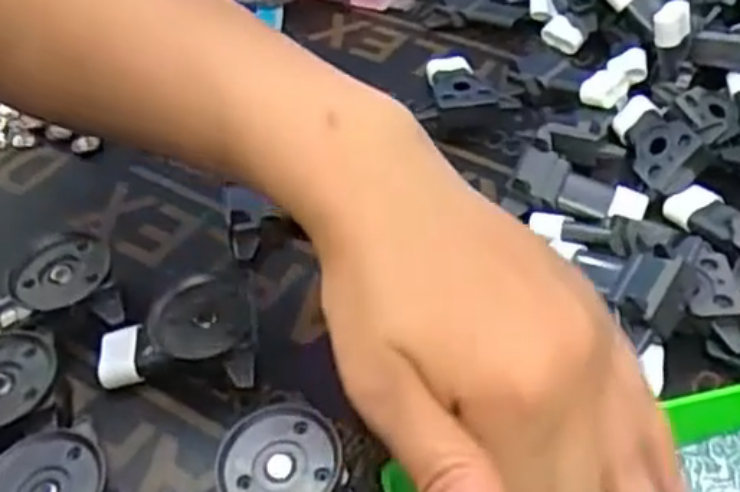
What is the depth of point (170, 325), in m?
0.338
